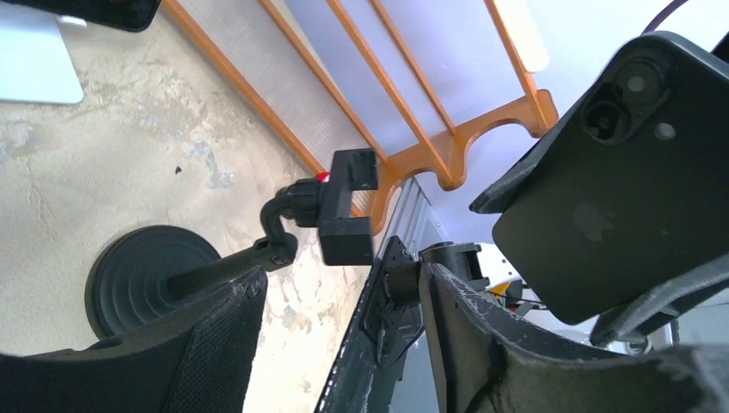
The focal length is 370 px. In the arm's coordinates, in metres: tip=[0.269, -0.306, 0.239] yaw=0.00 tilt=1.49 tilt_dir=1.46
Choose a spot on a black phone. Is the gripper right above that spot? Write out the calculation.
Black phone: pixel (119, 17)
Going straight down, the gripper lands at: (112, 356)
Offset right in the image ≈ -0.106 m
Offset up in the image ≈ 0.228 m
Image right, in the arm's axes = (cos(yaw), sin(yaw)) = (cos(0.00), sin(0.00)) = (1.000, 0.000)
Image up, in the arm's axes = (-sin(yaw), cos(yaw)) = (0.000, 1.000)
Move = offset right × image right + offset up × image up = -0.106 × (1.000, 0.000) + 0.228 × (0.000, 1.000) = (-0.106, 0.228) m
Goal = tip + move = (0.269, -0.306) + (-0.106, 0.228) = (0.163, -0.078) m
Distance to move = √((-0.106)² + 0.228²) = 0.251 m
Lined up (within 0.02 m)? 0.251 ≥ 0.02, so no
